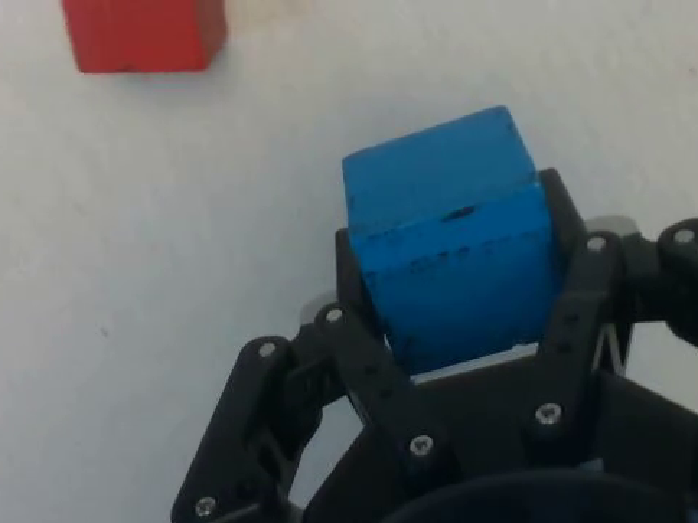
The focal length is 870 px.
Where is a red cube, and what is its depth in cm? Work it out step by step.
Pixel: (144, 32)
Opposite edges: (69, 36), (227, 36)
Span in the image = 227 − 69 = 158 px
True span ≈ 6.2 cm
Distance from the camera = focal length × true span / span in the image = 870 × 6.2 / 158 = 34.1 cm
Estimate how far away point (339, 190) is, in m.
0.399
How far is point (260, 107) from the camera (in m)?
0.379
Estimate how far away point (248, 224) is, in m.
0.411
